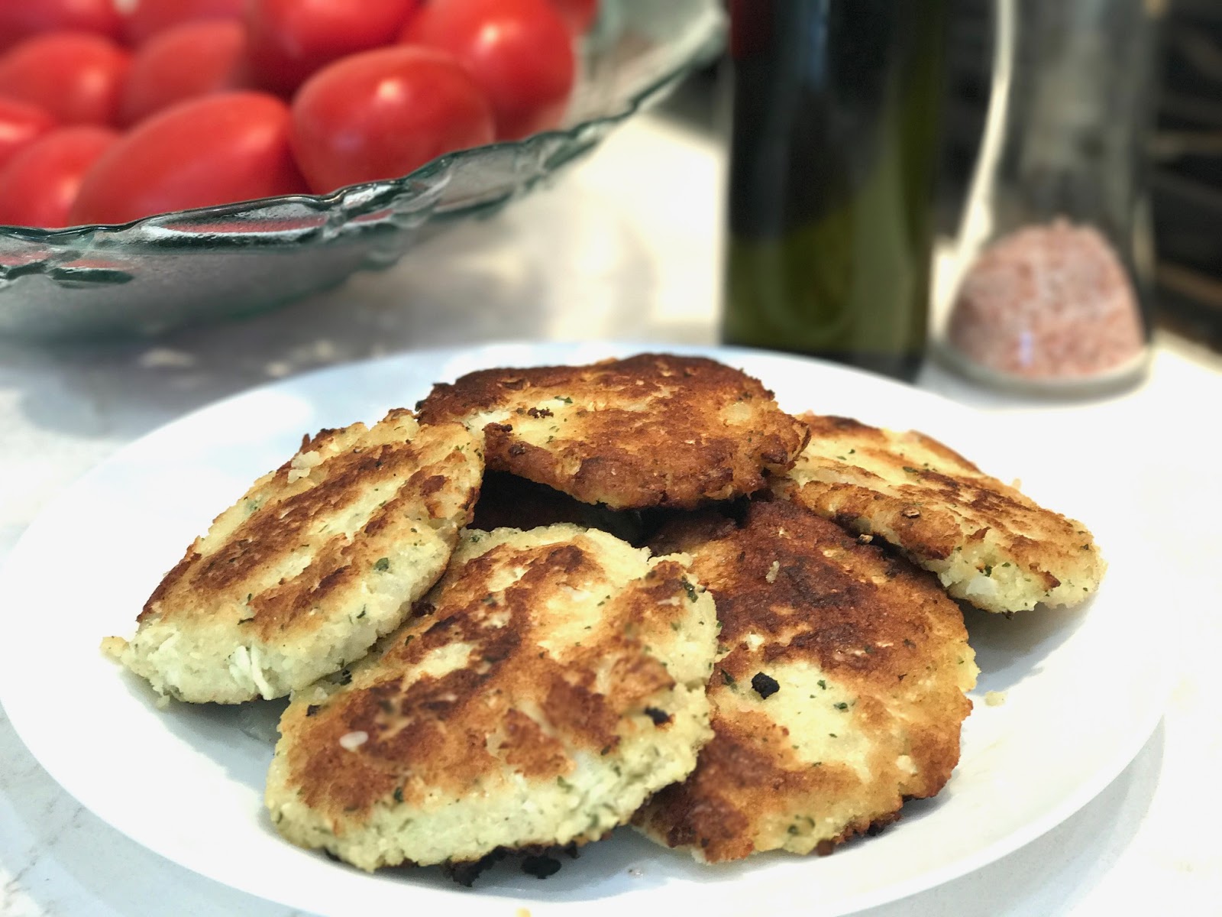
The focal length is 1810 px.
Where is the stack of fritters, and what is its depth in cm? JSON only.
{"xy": [599, 619], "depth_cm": 33.2}
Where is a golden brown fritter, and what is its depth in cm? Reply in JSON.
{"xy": [505, 708], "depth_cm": 31.8}
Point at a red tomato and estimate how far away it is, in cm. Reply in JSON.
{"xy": [193, 160], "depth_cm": 46.5}
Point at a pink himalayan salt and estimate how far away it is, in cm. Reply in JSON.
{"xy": [1049, 306], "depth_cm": 51.8}
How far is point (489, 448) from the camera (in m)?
0.371
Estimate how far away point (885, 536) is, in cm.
37.0
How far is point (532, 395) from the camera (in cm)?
39.5
